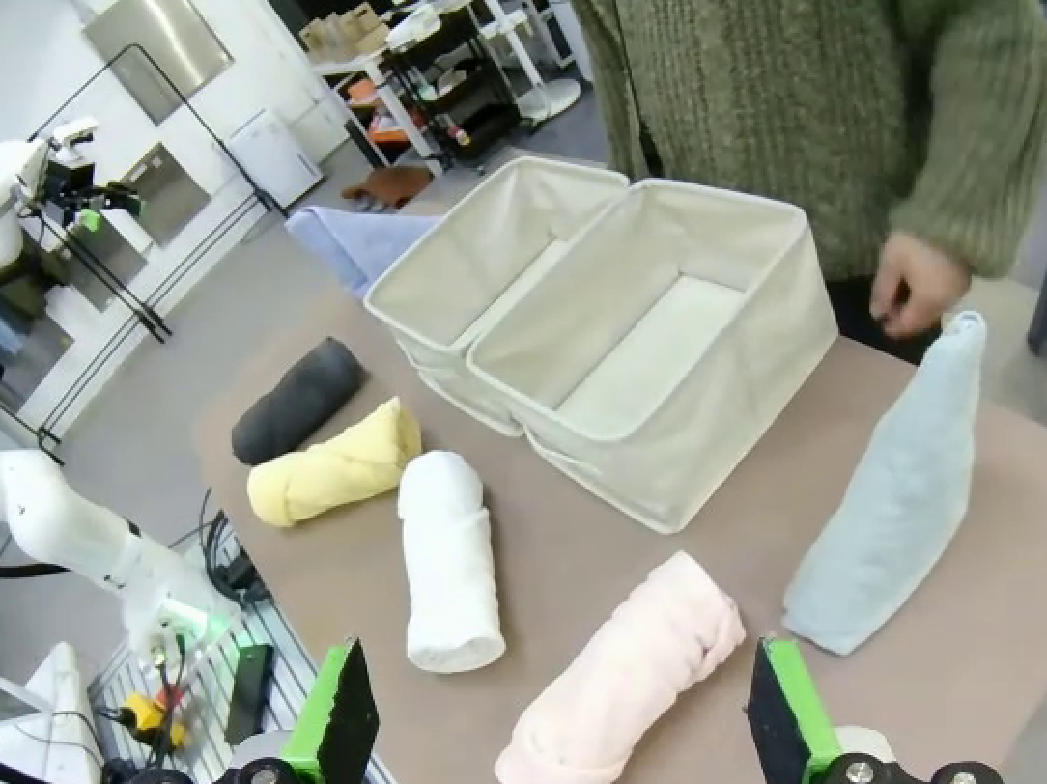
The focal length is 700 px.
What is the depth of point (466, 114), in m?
3.060
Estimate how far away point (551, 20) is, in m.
3.108
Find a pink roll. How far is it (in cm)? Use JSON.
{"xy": [628, 680], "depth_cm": 47.5}
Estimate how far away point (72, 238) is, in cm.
344.5
